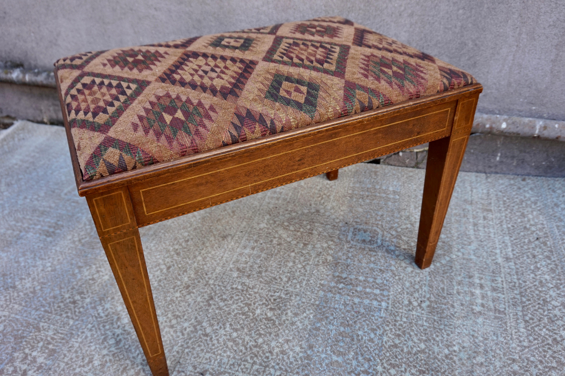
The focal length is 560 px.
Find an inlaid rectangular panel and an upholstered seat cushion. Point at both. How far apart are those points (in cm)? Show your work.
Inlaid rectangular panel: at (286, 161), depth ≈ 79.1 cm
Upholstered seat cushion: at (235, 87), depth ≈ 80.2 cm
Difference across the image ≈ 12.8 cm
Depth difference = 80.2 − 79.1 = 1.1 cm
Distance = √(difference across the image² + depth difference²) = √(12.8² + 1.1²) = 12.8 cm
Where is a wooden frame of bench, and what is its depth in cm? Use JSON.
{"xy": [269, 173], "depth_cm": 78.8}
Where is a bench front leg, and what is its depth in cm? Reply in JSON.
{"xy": [442, 179], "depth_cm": 94.5}
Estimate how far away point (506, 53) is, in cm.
122.3
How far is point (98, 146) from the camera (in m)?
0.70
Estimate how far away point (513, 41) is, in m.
1.21
